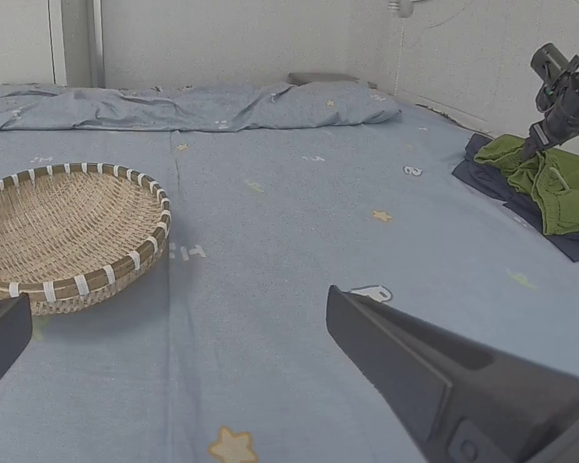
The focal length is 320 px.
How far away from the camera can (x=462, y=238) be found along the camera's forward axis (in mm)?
537

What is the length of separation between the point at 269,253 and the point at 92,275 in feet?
0.80

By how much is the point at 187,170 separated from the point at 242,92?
1.647ft

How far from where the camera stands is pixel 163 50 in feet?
5.00

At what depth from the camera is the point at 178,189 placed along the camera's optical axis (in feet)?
1.79

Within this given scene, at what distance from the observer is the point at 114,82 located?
1511 millimetres

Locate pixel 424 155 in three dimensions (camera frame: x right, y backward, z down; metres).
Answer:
(0.361, -0.853, -0.180)

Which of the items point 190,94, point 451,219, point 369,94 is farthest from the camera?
point 369,94

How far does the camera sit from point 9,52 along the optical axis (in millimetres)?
852

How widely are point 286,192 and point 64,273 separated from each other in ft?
1.28

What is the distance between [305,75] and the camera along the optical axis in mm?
1774

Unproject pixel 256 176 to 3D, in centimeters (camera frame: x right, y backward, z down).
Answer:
(-6.2, -63.2, -10.5)

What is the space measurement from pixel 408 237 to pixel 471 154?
443 mm

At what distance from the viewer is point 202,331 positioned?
0.33 meters

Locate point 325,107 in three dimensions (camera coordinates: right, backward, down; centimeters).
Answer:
(12.3, -97.7, -37.1)

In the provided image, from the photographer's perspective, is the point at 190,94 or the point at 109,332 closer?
the point at 109,332

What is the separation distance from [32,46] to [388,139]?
1.40 metres

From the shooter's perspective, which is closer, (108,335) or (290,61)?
(108,335)

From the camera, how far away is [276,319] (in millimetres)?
359

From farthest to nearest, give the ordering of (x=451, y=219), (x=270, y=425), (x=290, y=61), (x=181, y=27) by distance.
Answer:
(x=290, y=61) → (x=181, y=27) → (x=451, y=219) → (x=270, y=425)

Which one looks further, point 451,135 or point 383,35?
point 383,35

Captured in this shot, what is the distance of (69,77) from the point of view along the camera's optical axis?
1.06 meters

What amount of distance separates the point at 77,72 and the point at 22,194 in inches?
47.56
